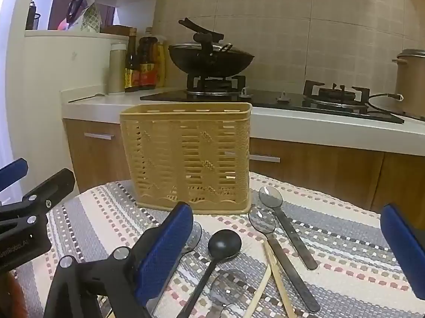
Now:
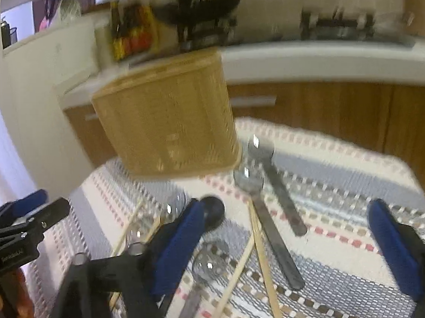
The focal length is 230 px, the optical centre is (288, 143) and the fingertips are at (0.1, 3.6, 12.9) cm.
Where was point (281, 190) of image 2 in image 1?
[292, 233]
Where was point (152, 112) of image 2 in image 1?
[182, 145]
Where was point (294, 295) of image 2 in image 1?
[311, 317]
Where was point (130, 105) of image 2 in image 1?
[160, 133]
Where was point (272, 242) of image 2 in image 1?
[288, 274]
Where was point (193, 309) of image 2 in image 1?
out of view
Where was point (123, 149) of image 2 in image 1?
[138, 174]
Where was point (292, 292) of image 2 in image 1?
[309, 314]
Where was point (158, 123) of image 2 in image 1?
[183, 157]
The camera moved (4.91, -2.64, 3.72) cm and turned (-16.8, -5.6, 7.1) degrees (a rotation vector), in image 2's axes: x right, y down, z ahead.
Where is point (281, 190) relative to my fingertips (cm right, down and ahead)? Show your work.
Match in image 1: (292, 233)
Lens distortion: small
With the camera's turn undone = (292, 233) rotated by (16.8, 5.6, -7.1) degrees = (320, 159)
Shift in x = 320 − 281 = 39 px
Pixels from centre = 320 − 288 = 32 px
Depth = (focal length × move right − pixels from centre × move ahead) / shift = (230 × 4.91 − 32 × 3.72) / 39 = (1129.3 − 119.04) / 39 = 1010.26 / 39 = 25.9 cm
Right of the camera = (x − centre x) × depth / focal length = (281 − 288) × 25.9 / 230 = -0.8 cm
Down from the camera = (y − centre y) × depth / focal length = (190 − 143) × 25.9 / 230 = 5.3 cm
From the fingertips = (right, down, depth) − fingertips = (-0.8, 5.3, 25.9) − (0.1, 3.6, 12.9) = (-0.9, 1.7, 13.0) cm
Between the fingers? no
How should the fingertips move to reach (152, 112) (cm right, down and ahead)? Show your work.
Match in image 1: (182, 145)
Lens distortion: too large to triangulate
Depth ≈ 23.6 cm
Right of the camera ≈ -16.1 cm
Down from the camera ≈ -3.6 cm
From the fingertips = (right, down, depth) − fingertips = (-16.1, -3.6, 23.6) − (0.1, 3.6, 12.9) = (-16.2, -7.2, 10.7) cm
Between the fingers? no
